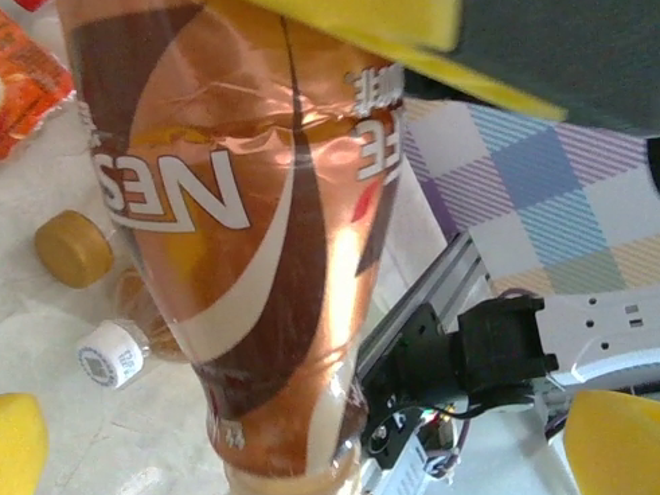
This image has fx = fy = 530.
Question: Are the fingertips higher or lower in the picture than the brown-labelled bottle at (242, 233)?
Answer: Lower

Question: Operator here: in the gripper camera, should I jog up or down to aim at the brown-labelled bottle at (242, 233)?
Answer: Up

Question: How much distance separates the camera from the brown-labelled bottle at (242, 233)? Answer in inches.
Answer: 3.3 in

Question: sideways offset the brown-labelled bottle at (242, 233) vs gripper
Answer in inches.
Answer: Left by 0.4 in

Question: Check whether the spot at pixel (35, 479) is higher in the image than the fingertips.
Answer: No

